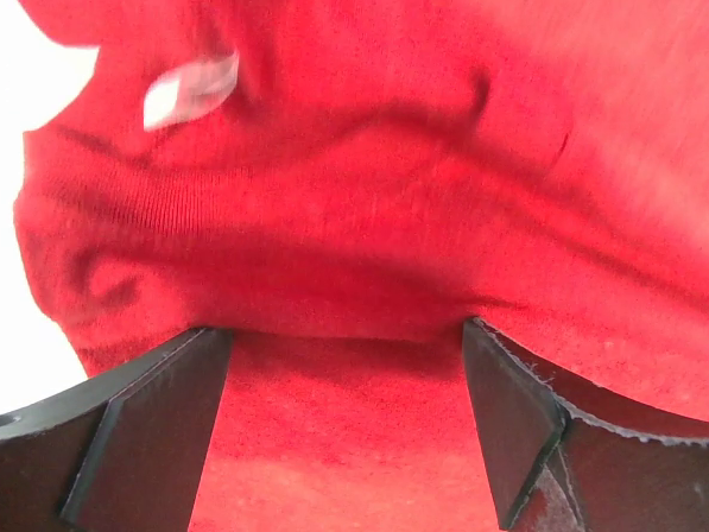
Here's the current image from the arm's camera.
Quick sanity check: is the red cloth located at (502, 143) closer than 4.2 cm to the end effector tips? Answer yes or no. no
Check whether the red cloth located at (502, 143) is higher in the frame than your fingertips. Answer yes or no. yes
